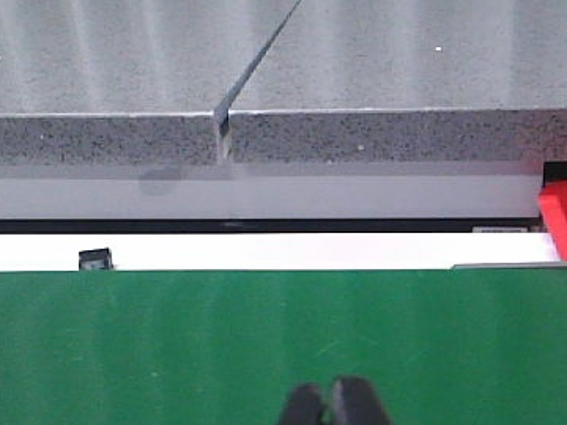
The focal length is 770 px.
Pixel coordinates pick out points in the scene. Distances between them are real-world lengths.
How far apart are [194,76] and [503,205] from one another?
10.01 inches

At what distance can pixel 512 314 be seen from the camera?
0.33 meters

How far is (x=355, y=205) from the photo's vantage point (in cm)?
56.0

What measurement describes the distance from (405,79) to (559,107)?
12.0 cm

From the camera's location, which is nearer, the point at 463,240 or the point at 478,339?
the point at 478,339

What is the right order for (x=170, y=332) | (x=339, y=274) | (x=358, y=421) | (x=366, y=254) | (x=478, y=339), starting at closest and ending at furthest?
(x=358, y=421) < (x=478, y=339) < (x=170, y=332) < (x=339, y=274) < (x=366, y=254)

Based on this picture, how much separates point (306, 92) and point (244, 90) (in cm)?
4.5

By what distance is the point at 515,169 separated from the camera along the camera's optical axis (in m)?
0.52

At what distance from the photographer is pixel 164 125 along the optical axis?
1.742 ft

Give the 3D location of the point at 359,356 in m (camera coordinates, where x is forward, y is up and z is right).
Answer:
(0.311, -0.058, 0.031)

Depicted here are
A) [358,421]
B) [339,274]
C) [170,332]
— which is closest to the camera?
[358,421]

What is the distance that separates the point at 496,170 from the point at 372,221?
96 mm

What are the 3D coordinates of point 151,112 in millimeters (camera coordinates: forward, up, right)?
(533, 67, -89)

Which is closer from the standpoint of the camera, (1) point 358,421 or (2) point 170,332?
(1) point 358,421

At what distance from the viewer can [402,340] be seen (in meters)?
0.32

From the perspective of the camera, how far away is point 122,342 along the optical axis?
13.13 inches

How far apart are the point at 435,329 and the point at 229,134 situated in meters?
0.25

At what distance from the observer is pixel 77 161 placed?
0.55 meters

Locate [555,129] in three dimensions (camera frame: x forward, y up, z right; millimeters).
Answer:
(497, 54, 176)

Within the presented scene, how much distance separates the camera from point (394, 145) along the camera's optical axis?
518 millimetres

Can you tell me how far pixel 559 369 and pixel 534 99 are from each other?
25.9 centimetres

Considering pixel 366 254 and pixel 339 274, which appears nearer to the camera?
pixel 339 274

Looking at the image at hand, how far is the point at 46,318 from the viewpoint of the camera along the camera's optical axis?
0.35 meters
